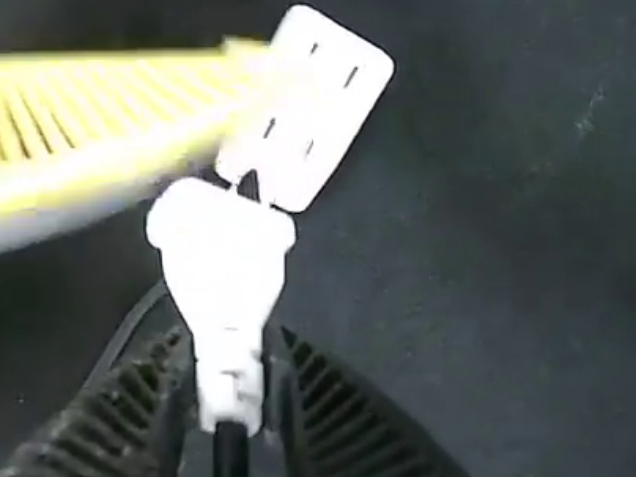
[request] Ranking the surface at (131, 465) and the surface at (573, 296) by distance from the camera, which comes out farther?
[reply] The surface at (573, 296).
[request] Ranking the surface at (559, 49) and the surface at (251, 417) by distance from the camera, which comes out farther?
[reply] The surface at (559, 49).
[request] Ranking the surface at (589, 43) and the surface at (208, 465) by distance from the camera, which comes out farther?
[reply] The surface at (208, 465).
